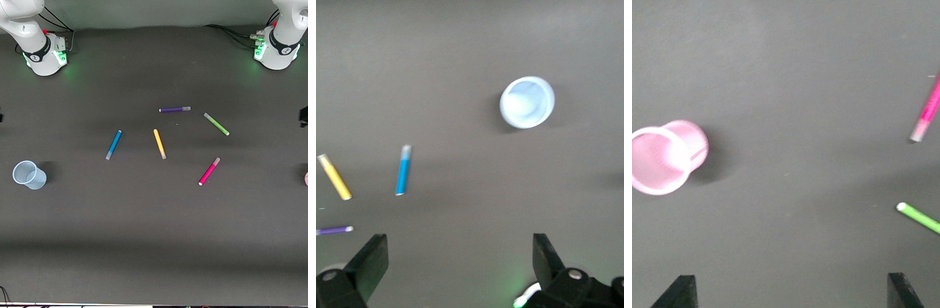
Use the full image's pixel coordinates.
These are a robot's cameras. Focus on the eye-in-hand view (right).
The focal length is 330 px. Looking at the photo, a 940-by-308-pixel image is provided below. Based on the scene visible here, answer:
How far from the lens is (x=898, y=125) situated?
1.686 ft

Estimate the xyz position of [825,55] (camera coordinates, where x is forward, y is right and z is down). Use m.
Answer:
(0.496, 0.060, -0.147)

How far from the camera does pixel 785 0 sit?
482mm

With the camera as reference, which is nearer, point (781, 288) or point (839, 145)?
point (839, 145)

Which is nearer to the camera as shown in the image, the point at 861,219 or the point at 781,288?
the point at 861,219

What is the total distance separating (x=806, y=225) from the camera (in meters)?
0.560

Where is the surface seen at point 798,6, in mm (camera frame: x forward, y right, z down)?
(483, 19, -214)

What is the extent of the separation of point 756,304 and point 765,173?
10.18 inches

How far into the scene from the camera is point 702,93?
518 millimetres

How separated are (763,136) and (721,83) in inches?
4.03

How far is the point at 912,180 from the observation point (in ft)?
1.747

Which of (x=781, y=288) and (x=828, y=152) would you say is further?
(x=781, y=288)

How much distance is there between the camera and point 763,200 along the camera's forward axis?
21.76 inches

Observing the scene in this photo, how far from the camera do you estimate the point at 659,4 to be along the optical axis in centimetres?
49.3

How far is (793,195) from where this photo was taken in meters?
0.548

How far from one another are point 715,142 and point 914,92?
324 millimetres

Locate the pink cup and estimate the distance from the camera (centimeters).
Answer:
[662, 157], 53.5 centimeters
